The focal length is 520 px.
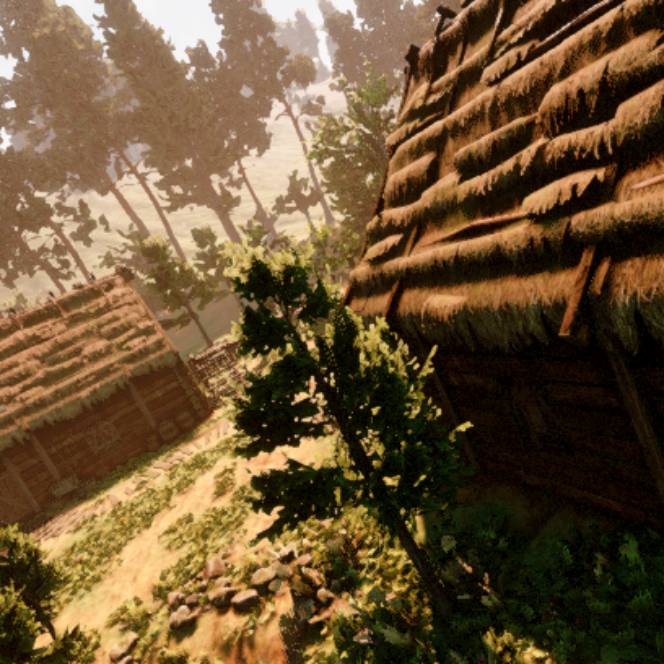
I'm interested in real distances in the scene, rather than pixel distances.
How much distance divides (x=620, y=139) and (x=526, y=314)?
212 cm

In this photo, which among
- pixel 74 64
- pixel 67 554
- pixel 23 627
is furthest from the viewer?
pixel 74 64

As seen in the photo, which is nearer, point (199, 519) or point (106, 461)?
point (199, 519)

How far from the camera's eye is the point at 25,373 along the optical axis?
77.0 feet

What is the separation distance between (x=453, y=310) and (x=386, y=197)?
4027 millimetres

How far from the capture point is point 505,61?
299 inches

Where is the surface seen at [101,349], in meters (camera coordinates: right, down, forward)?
(-9.95, 0.71, 24.15)

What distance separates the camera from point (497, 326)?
649 cm

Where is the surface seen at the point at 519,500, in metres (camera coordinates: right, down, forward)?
(3.15, 2.78, 8.42)

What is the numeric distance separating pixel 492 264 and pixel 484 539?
15.1ft

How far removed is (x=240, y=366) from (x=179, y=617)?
20496 mm

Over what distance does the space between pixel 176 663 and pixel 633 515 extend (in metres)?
8.95

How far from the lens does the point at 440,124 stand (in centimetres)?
906

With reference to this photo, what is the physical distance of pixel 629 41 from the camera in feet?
18.1

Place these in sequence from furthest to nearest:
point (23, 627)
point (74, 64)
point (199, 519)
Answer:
1. point (74, 64)
2. point (199, 519)
3. point (23, 627)

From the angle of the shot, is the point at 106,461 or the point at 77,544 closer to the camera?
the point at 77,544

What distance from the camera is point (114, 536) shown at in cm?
1676

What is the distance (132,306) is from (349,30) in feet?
177

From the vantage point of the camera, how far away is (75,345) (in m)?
24.2

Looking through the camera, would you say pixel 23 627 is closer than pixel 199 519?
Yes

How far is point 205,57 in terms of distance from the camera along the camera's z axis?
6004 cm

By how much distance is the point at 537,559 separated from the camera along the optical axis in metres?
7.54

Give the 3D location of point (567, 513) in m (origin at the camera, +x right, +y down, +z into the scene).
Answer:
(3.57, 2.73, 7.58)
